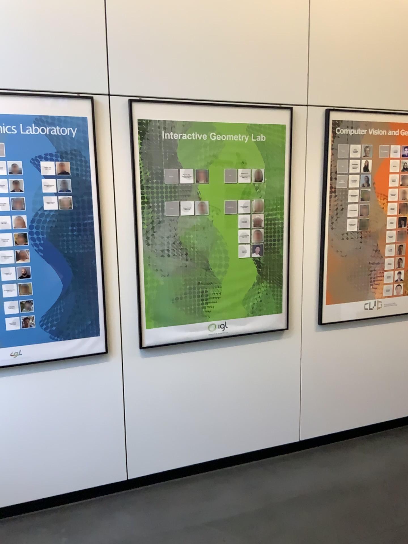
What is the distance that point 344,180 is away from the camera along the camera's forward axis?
274 centimetres

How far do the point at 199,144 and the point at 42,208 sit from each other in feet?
2.84

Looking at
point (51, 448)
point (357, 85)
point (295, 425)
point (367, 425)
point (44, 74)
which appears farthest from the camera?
point (367, 425)

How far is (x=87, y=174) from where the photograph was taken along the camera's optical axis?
7.30 feet

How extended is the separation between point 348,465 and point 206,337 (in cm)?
121

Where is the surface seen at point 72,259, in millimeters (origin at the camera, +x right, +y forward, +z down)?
(-655, 2268, -34)

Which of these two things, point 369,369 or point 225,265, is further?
point 369,369

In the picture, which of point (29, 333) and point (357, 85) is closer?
point (29, 333)

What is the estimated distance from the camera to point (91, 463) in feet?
8.18

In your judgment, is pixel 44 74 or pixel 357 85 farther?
pixel 357 85

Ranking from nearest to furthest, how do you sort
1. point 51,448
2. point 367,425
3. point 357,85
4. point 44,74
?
point 44,74 < point 51,448 < point 357,85 < point 367,425

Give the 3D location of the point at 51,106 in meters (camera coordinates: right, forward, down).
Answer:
(-0.72, 2.13, -0.75)

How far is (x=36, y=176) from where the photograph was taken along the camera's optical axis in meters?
2.14

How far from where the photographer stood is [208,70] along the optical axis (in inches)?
93.4

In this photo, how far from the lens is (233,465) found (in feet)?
9.07

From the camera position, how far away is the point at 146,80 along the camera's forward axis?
228 centimetres

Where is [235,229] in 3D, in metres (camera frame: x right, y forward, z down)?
(0.18, 2.54, -0.20)

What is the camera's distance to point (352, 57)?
2656mm

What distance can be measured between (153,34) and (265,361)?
75.5 inches

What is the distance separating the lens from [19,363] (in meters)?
2.26

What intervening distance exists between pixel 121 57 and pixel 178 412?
1.93 meters

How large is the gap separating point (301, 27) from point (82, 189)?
1511 mm

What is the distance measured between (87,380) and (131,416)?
1.12ft
